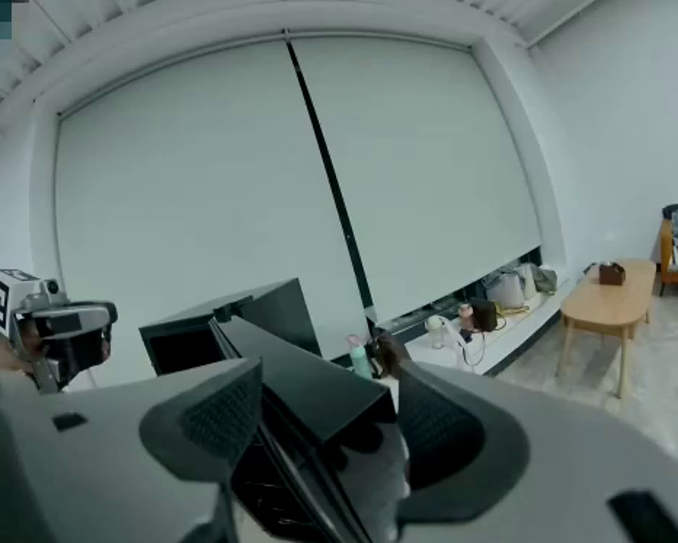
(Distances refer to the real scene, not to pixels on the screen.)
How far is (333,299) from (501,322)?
105.4 cm

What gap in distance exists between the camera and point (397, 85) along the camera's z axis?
1.206 metres

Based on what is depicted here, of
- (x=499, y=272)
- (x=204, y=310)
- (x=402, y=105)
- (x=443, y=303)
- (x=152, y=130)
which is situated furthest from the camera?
(x=443, y=303)

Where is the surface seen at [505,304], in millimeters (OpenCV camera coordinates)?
(1127, 243, 1300)

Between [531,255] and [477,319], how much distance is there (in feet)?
3.767

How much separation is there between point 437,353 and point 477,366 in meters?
0.287

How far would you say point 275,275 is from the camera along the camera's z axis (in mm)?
1110

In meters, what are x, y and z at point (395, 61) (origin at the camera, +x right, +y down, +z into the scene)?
(0.436, -1.533, 1.195)

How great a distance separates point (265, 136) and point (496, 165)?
173.8 centimetres

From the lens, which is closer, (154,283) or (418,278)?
(154,283)

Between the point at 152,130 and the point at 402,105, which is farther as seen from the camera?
the point at 402,105

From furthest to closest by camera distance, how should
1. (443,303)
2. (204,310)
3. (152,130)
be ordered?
(443,303) > (152,130) > (204,310)

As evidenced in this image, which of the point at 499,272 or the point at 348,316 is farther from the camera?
the point at 499,272

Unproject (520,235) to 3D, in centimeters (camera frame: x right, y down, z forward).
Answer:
(150.7, -27.4, 152.6)

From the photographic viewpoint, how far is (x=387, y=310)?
1.244 m

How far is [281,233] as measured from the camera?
1.104 m

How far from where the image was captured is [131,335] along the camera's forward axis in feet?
3.010

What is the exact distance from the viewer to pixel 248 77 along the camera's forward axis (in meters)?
0.982

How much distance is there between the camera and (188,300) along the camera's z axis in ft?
3.281

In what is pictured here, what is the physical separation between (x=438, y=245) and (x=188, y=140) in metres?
1.604

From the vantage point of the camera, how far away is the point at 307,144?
1104 millimetres

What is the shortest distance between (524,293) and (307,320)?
147.2 cm

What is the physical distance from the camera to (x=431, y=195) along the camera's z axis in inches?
50.65
